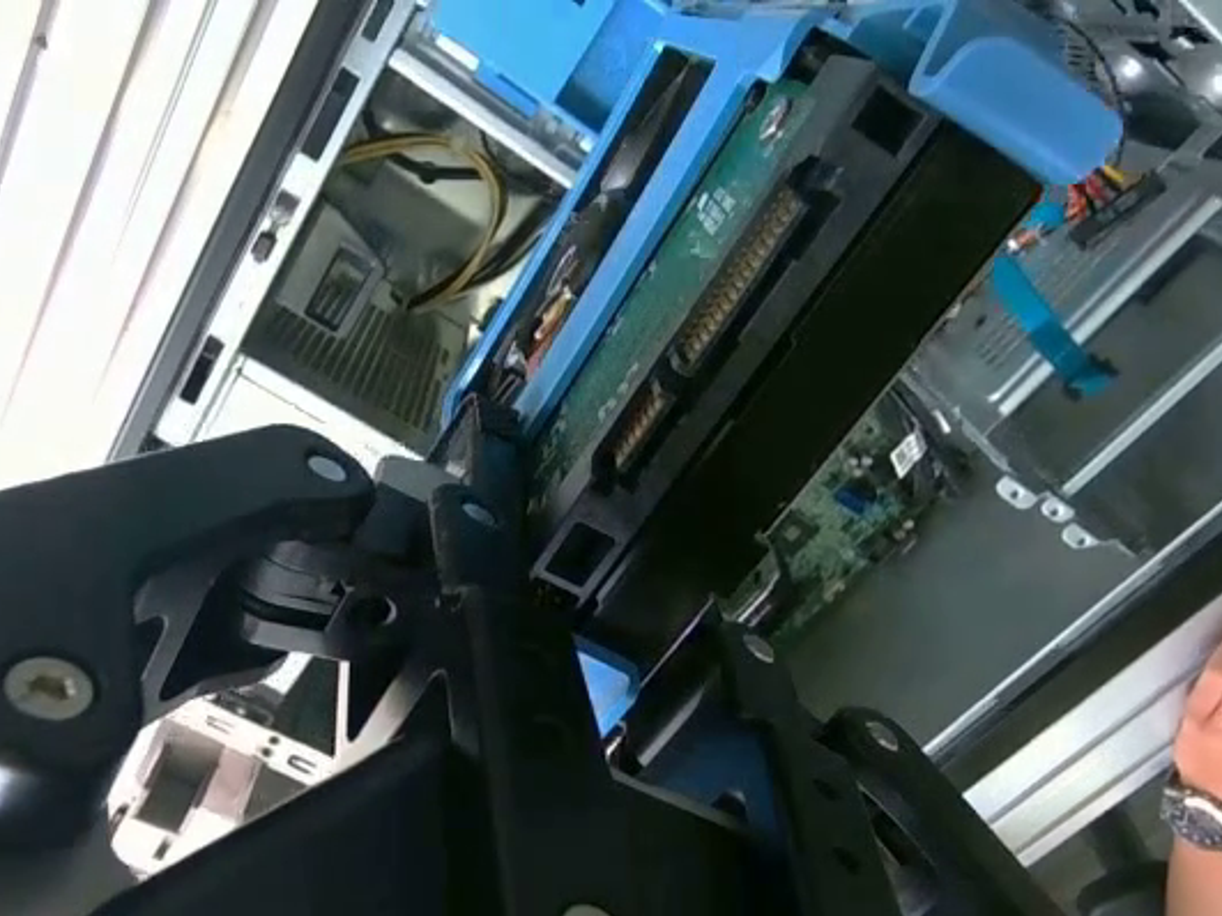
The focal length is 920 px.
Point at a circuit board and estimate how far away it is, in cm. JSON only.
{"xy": [737, 182], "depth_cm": 11.4}
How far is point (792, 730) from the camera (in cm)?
10.2
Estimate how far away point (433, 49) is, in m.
0.254
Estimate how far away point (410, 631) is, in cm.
11.1
